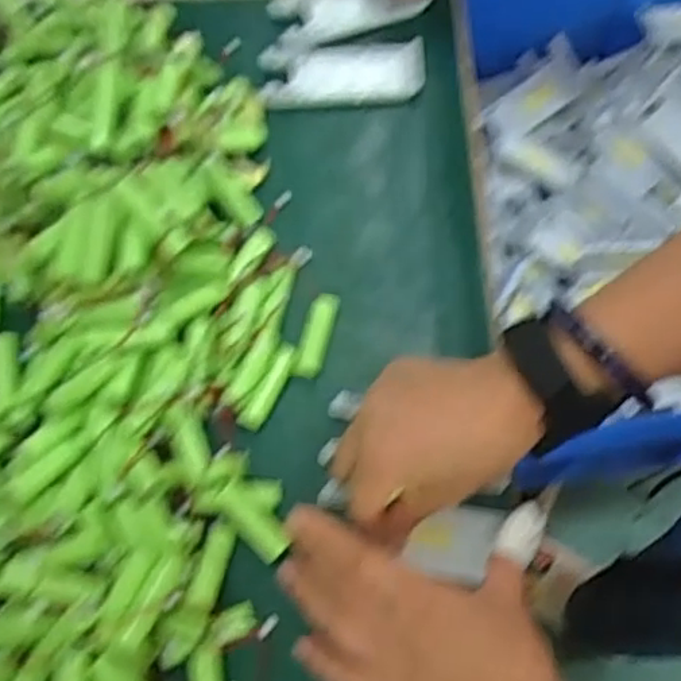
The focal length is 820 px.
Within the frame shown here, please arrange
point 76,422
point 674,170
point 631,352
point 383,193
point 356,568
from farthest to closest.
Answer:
point 674,170, point 383,193, point 76,422, point 356,568, point 631,352

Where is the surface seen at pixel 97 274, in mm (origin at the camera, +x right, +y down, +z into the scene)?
(-138, -37, 471)

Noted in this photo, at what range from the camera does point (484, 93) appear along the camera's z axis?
76.3 cm

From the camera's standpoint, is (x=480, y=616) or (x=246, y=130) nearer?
(x=480, y=616)

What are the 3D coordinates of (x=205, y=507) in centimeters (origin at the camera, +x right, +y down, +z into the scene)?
(-7.7, 9.6, 46.4)

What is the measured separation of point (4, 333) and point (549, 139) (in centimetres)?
51.1

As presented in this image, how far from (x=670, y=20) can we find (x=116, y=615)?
67.8 centimetres

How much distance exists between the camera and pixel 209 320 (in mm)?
489

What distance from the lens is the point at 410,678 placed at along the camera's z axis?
15.52 inches

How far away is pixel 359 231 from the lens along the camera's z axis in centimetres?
53.6

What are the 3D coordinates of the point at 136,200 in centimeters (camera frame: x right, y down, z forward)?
(-11.4, -7.8, 46.6)

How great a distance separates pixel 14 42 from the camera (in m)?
0.60

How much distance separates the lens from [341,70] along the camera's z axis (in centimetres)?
57.3

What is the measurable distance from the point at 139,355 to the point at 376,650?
0.684 ft

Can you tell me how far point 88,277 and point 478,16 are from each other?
43.8 centimetres

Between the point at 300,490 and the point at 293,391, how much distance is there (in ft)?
0.19

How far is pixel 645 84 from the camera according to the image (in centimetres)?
72.0

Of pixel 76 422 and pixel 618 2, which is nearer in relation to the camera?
pixel 76 422

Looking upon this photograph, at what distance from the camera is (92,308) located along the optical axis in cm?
47.2

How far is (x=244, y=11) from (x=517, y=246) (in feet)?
1.01

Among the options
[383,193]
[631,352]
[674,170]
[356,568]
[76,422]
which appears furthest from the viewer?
[674,170]

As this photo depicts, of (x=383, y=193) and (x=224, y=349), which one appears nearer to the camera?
(x=224, y=349)

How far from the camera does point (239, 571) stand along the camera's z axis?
44.9 centimetres
